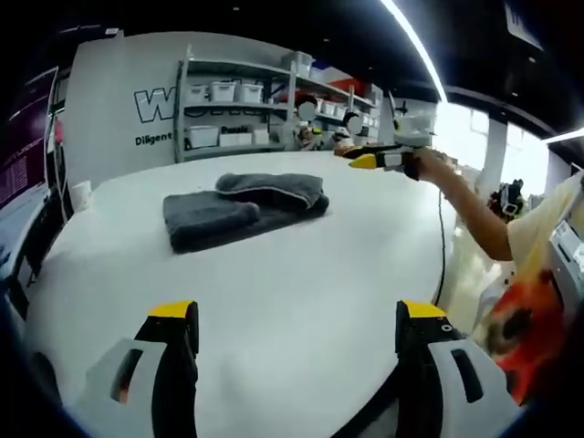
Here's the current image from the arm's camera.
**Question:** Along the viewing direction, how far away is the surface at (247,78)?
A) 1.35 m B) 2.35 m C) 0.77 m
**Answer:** B

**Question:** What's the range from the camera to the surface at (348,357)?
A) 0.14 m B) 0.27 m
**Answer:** A

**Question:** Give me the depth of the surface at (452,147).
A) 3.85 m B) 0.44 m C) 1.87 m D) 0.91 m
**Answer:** A

